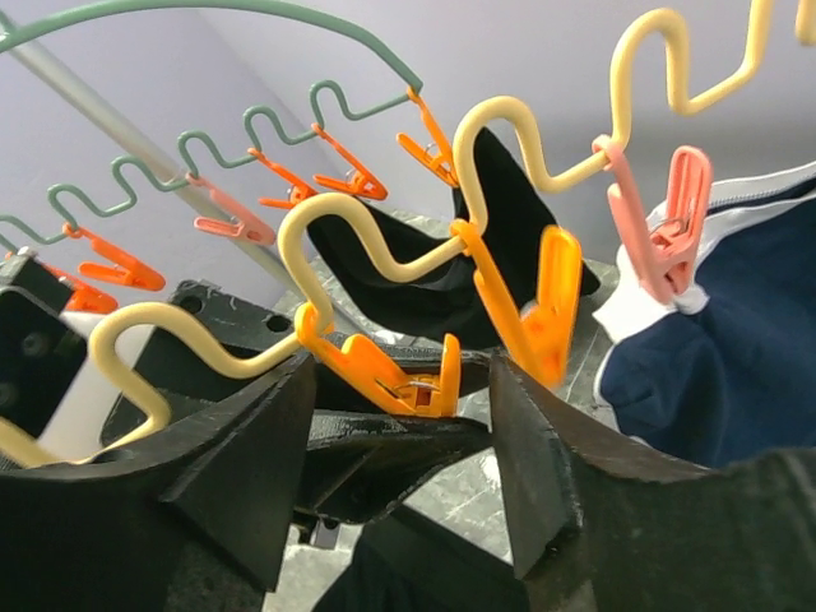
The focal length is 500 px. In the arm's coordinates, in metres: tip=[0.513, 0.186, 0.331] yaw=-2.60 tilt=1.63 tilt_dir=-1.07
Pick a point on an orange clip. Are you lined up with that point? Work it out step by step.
Orange clip: at (361, 362)
Where the gripper would land, going straight down: (426, 390)
Gap right in the image ≈ -0.008 m
Gap up in the image ≈ 0.000 m
Image right, in the arm's axes = (cos(yaw), sin(yaw)) = (cos(-2.60), sin(-2.60)) = (-0.857, -0.516)
Image up, in the arm's axes = (-sin(yaw), cos(yaw)) = (0.516, -0.857)
Move = gap right × image right + gap up × image up = -0.008 × (-0.857, -0.516) + 0.000 × (0.516, -0.857) = (0.007, 0.004) m
Target = tip + move = (0.513, 0.186) + (0.007, 0.004) = (0.520, 0.190) m
Length of the move = √(0.007² + 0.004²) = 0.008 m
Lined up (within 0.02 m)? 0.008 < 0.02, so yes
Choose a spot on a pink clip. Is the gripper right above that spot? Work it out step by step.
Pink clip: at (250, 230)
Where the gripper would land, going straight down: (426, 390)
Gap right in the image ≈ -0.165 m
Gap up in the image ≈ 0.213 m
Image right, in the arm's axes = (cos(yaw), sin(yaw)) = (cos(-2.60), sin(-2.60)) = (-0.857, -0.516)
Image up, in the arm's axes = (-sin(yaw), cos(yaw)) = (0.516, -0.857)
Move = gap right × image right + gap up × image up = -0.165 × (-0.857, -0.516) + 0.213 × (0.516, -0.857) = (0.251, -0.097) m
Target = tip + move = (0.513, 0.186) + (0.251, -0.097) = (0.764, 0.089) m
Length of the move = √(0.251² + (-0.097)²) = 0.269 m
Lined up (within 0.02 m)? 0.269 ≥ 0.02, so no
